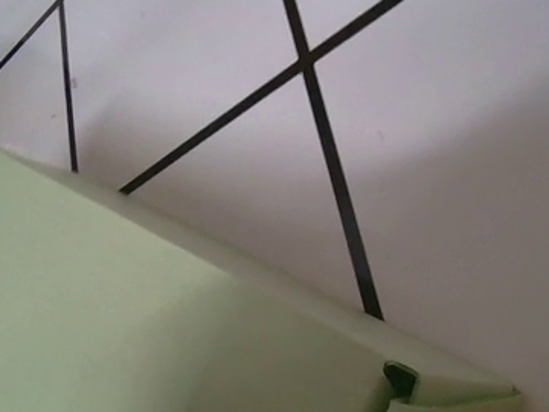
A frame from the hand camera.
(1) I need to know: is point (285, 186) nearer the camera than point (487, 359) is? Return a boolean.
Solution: false
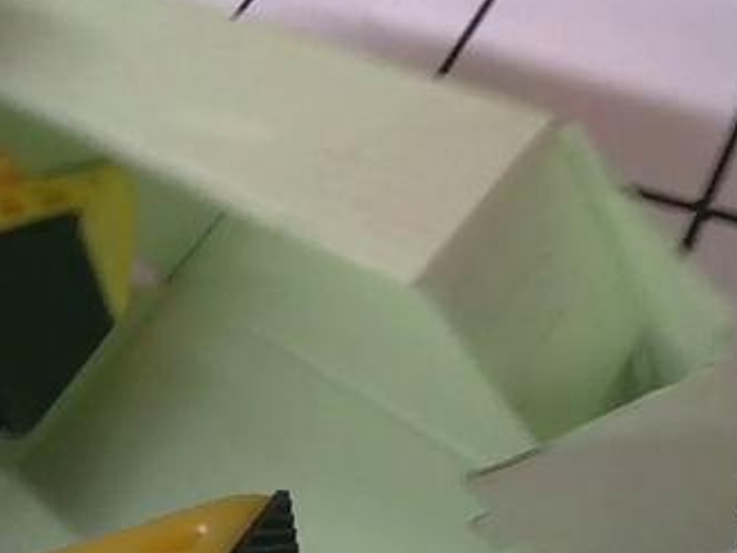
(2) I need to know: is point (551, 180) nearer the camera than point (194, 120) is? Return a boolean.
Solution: true
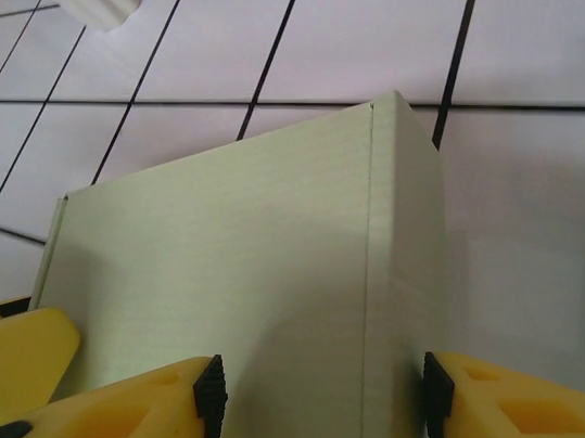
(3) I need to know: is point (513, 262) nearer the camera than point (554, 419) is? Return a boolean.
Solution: false
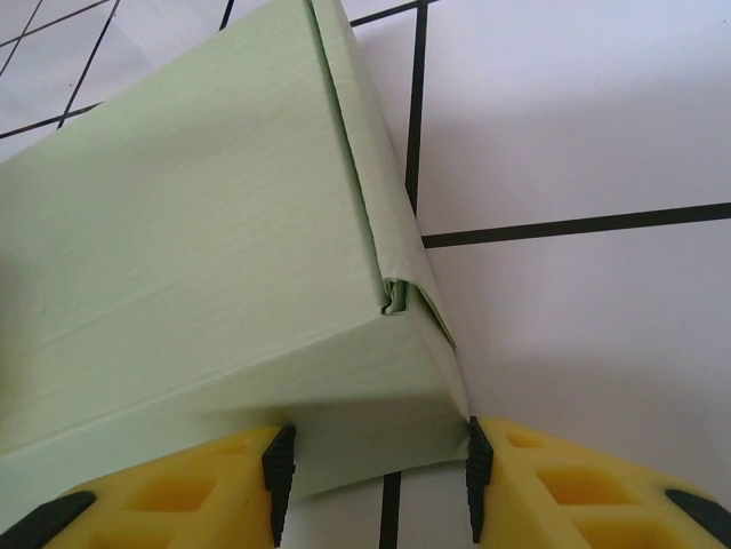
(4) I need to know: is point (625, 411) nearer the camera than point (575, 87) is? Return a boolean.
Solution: true
